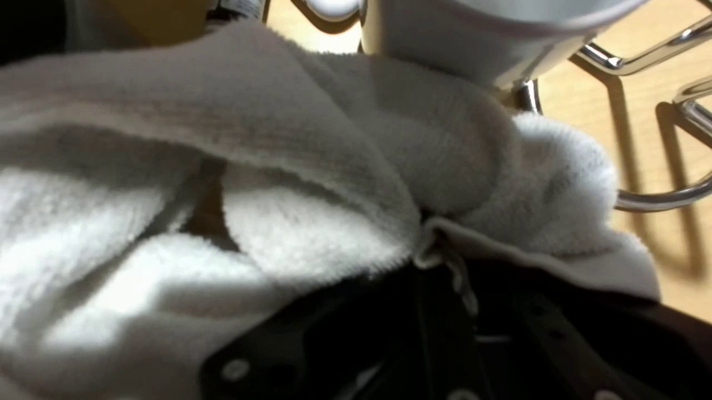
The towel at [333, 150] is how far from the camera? 11.0 centimetres
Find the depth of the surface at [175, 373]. 12.2 centimetres
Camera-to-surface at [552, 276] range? 11.5 centimetres
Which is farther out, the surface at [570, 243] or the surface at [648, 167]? the surface at [648, 167]
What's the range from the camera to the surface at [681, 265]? 22.6 centimetres
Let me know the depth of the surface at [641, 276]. 11.0 centimetres
